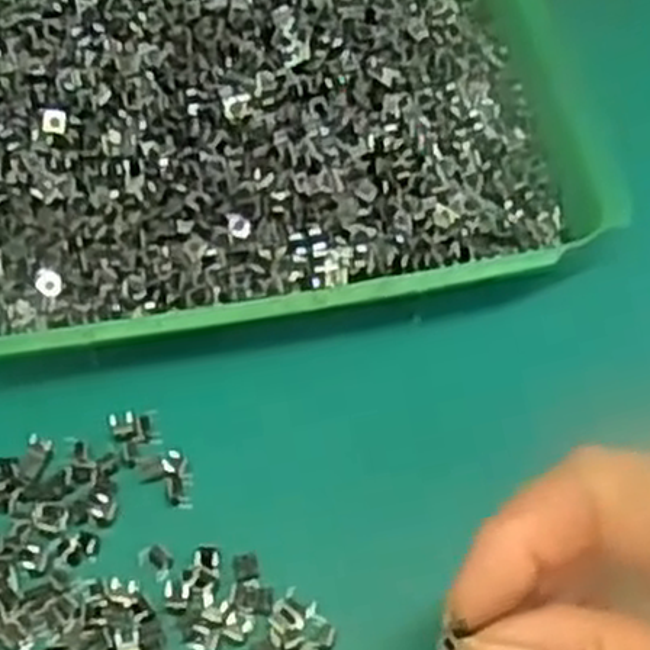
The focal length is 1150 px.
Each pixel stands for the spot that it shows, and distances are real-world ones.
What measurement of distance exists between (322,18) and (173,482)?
16.7 cm

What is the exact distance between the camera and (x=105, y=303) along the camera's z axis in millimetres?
331

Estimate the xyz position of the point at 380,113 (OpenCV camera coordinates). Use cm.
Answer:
(1.8, -6.7, 36.7)

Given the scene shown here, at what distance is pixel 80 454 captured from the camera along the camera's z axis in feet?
1.039

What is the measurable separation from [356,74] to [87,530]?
170 mm

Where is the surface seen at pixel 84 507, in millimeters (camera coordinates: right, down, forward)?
(-65, 50, 309)

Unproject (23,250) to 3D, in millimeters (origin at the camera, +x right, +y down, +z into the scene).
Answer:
(-89, -22, 337)

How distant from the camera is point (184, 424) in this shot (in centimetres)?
32.4

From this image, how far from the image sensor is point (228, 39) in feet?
1.230

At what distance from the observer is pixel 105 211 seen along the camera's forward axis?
13.52 inches

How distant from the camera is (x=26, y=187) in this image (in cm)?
34.5

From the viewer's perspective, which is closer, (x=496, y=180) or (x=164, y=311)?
(x=164, y=311)

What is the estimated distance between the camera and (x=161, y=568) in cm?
30.1

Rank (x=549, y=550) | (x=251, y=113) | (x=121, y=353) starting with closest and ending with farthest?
(x=549, y=550) → (x=121, y=353) → (x=251, y=113)

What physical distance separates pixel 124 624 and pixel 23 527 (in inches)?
1.55

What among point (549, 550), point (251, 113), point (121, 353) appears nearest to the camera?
point (549, 550)

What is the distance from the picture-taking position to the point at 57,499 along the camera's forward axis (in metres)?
0.309

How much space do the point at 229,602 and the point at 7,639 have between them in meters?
0.057

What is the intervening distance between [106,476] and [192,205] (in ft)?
0.282

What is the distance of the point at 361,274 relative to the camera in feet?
1.119

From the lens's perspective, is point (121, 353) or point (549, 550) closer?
point (549, 550)

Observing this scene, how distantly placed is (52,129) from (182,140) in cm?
3.9

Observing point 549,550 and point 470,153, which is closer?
point 549,550
